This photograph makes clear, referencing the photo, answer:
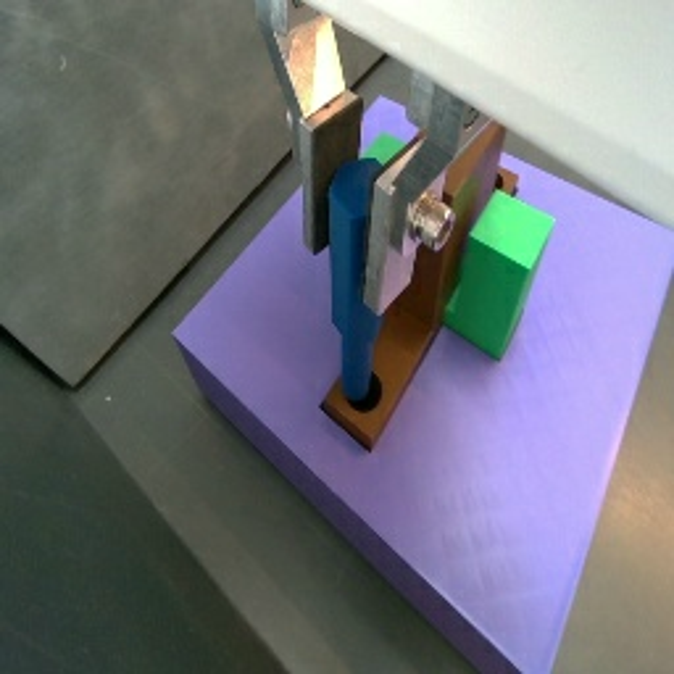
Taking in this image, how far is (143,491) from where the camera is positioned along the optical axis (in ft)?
0.870

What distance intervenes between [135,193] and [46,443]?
16.5 cm

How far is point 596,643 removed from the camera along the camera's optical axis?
208 millimetres

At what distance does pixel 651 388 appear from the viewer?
26.9cm

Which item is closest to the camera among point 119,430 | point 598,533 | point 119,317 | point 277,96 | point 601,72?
point 601,72

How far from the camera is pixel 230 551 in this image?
0.244m

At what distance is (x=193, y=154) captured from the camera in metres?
0.350

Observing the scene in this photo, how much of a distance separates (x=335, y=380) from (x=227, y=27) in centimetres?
28.9

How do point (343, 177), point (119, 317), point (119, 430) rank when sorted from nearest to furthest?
1. point (343, 177)
2. point (119, 430)
3. point (119, 317)

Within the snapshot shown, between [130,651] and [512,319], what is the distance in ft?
0.638

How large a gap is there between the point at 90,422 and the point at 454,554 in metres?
0.252

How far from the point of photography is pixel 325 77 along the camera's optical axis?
130 mm

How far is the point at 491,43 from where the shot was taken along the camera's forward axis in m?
0.067

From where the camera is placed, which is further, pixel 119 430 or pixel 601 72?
pixel 119 430

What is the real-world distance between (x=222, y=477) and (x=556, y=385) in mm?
201

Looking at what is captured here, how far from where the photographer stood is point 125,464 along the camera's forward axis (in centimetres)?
27.5

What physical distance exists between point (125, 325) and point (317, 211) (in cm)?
23.3

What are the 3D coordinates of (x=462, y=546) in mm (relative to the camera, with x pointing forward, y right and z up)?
(184, 60, -70)

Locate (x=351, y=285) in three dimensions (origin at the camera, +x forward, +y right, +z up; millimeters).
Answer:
(152, 8, 15)

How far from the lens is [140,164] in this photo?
327 millimetres

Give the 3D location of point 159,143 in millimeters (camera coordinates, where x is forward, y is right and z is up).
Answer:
(335, -139, 121)

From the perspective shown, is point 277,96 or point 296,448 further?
point 277,96

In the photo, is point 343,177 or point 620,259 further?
point 620,259
